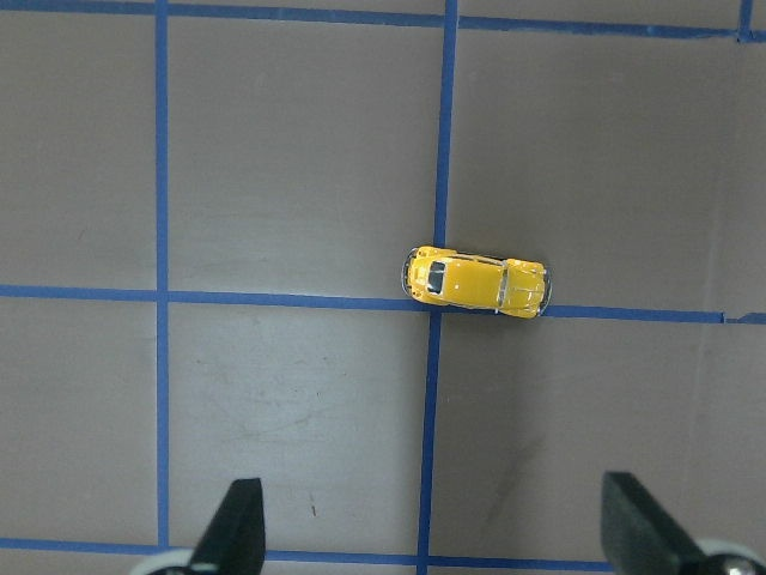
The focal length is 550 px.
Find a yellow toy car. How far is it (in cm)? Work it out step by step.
Position in the image: (439, 276)
Edges: (472, 308), (480, 257)
Size in the image = √((480 − 472)² + (308 − 257)²) = 52 px
True size ≈ 4.3 cm
Depth = focal length × true size ÷ size in the image = 550 × 4.3 ÷ 52 = 45.5 cm
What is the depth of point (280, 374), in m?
0.498
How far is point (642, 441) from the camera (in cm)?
50.6
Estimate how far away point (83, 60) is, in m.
0.464
